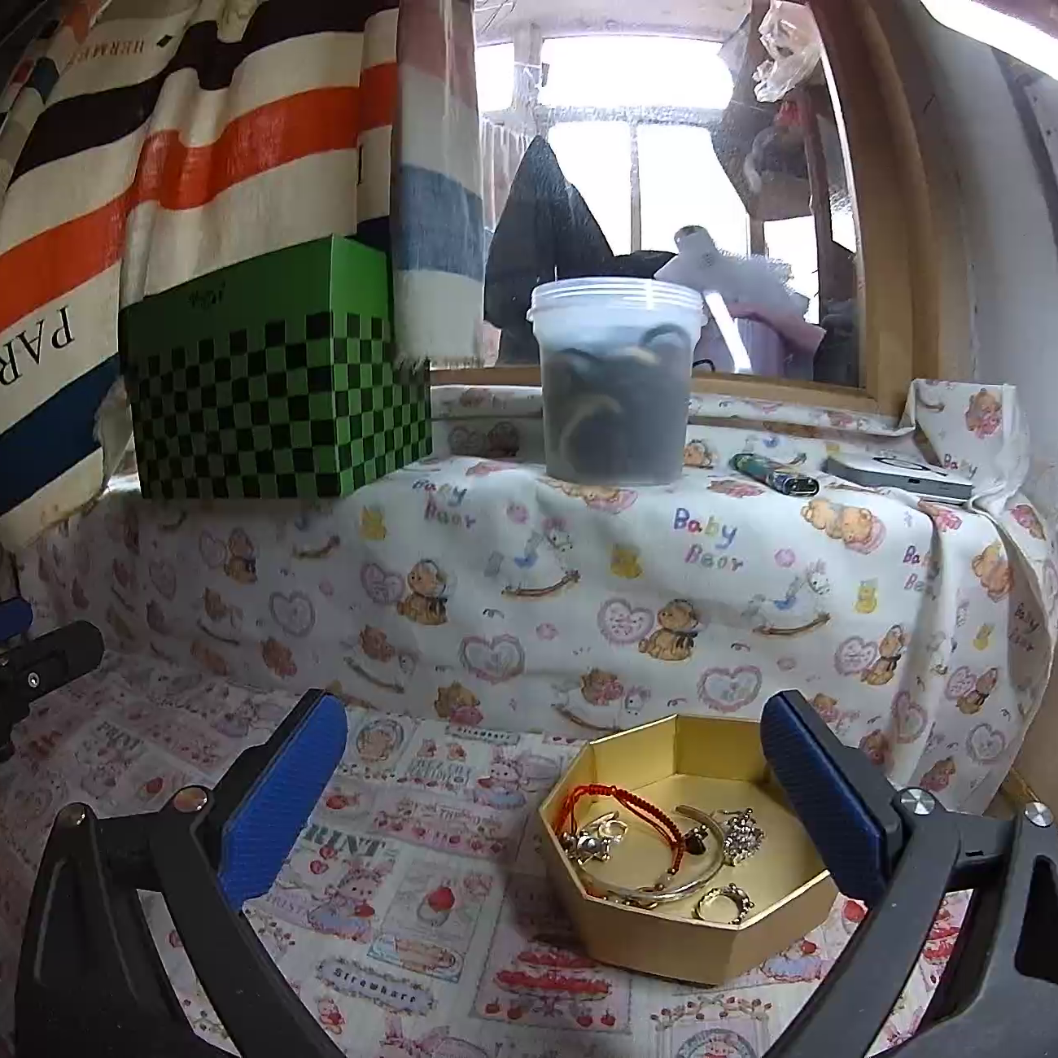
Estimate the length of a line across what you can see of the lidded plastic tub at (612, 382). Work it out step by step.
Actual size ≈ 7.8 cm
Edges: (540, 378), (690, 383)
Size in pixels = sqrt((690 - 540)^2 + (383 - 378)^2) = 150 px
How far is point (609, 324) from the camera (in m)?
0.22
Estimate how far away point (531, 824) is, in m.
0.21
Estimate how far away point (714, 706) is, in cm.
26.1
